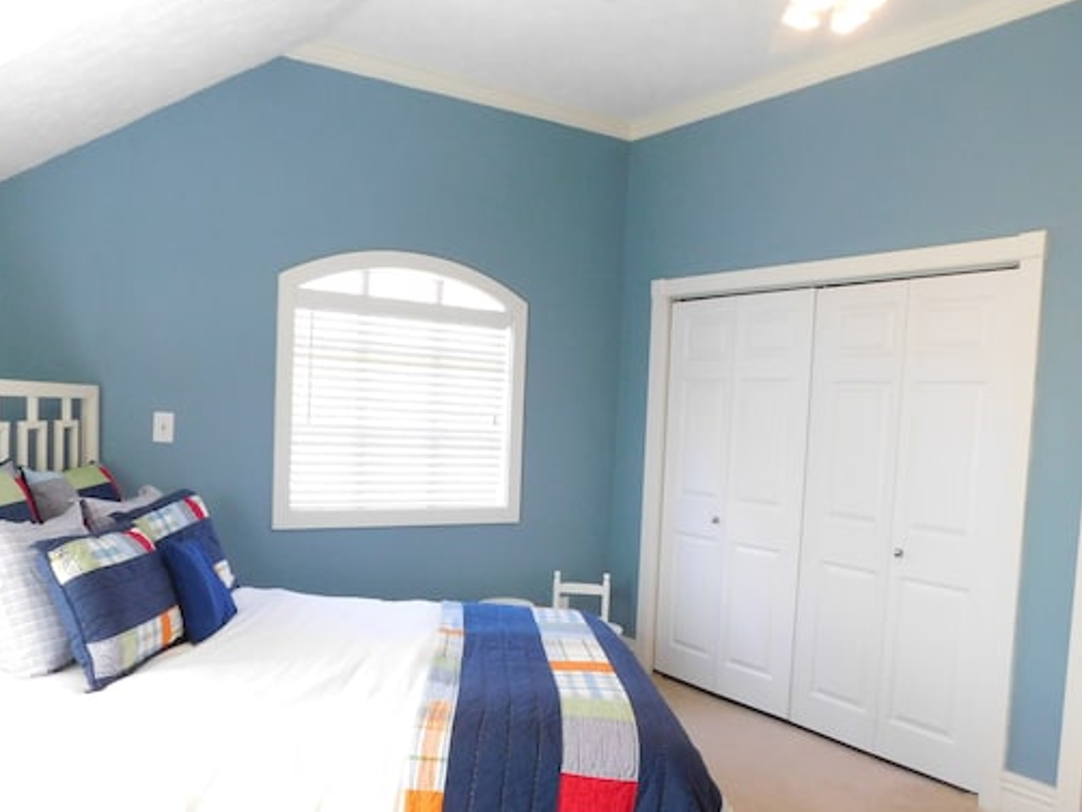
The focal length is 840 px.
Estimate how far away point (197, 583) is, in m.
2.373
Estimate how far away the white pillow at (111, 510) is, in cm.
260.5
